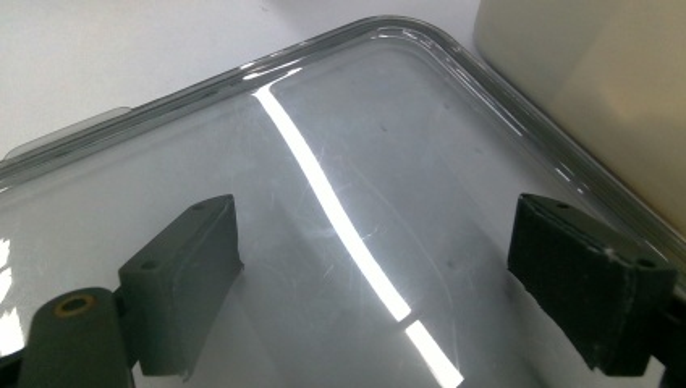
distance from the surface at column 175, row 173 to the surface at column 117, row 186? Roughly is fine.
Roughly 0.02 m.

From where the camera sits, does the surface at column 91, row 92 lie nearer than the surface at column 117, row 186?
Nope

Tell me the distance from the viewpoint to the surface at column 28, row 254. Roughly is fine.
Its depth is about 0.11 m.

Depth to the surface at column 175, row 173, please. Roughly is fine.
Looks like 0.12 m.

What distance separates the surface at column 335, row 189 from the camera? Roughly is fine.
Estimated at 0.12 m.

